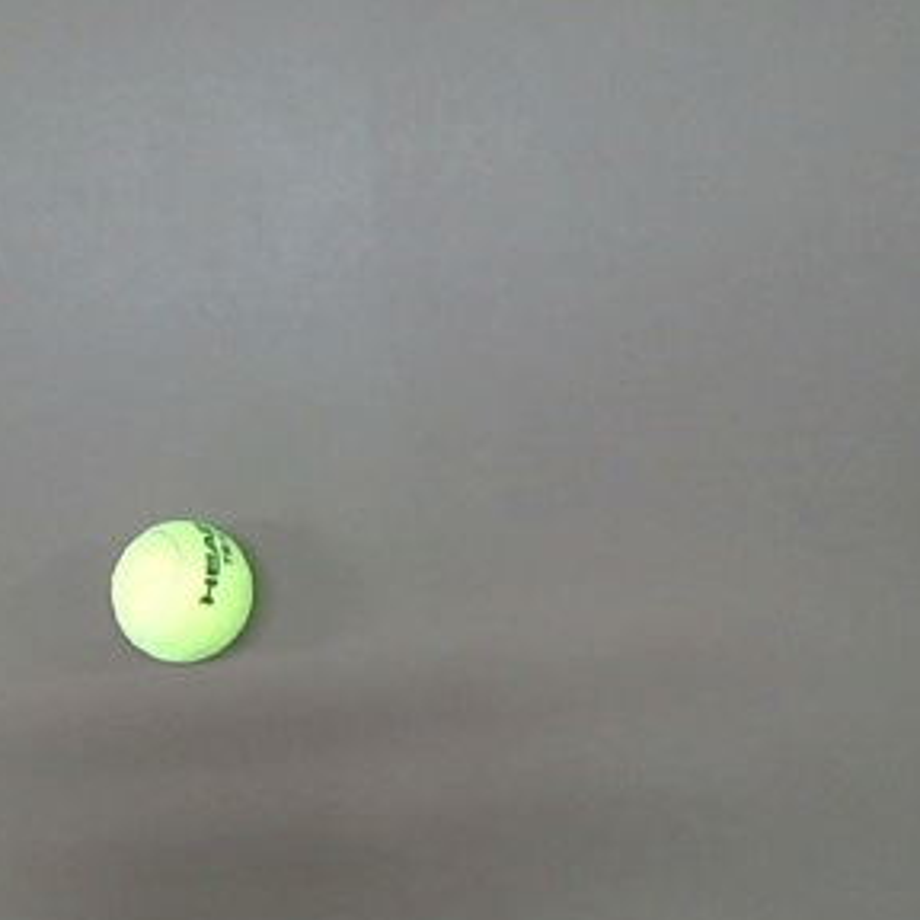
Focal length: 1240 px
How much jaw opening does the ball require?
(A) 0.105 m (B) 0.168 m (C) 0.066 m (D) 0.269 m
(C) 0.066 m

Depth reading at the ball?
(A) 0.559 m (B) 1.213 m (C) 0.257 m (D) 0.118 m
(A) 0.559 m

